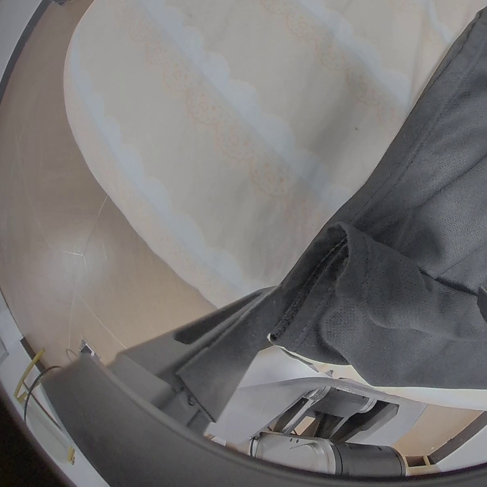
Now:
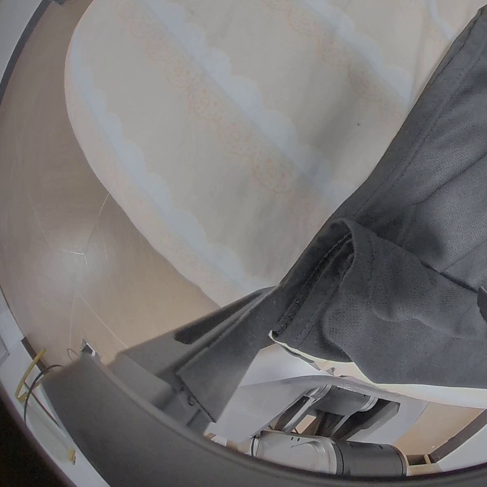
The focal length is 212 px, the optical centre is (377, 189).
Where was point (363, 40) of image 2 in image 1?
[361, 44]
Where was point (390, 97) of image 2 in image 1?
[388, 101]
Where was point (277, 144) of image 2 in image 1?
[275, 148]
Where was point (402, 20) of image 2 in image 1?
[401, 24]
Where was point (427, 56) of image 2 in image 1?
[426, 60]
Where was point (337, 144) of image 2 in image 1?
[335, 149]
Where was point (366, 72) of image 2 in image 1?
[364, 76]
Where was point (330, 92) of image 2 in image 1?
[328, 96]
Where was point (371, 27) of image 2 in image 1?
[369, 31]
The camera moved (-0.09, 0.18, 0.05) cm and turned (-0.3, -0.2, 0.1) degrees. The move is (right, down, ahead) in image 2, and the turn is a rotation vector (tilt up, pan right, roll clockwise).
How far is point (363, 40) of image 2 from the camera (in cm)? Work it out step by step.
Same point in image 1: (361, 44)
Lens distortion: too large to triangulate
Estimated depth ≈ 12.0 cm
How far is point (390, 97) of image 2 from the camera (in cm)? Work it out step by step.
Same point in image 1: (388, 101)
Lens distortion: too large to triangulate
Estimated depth ≈ 12.9 cm
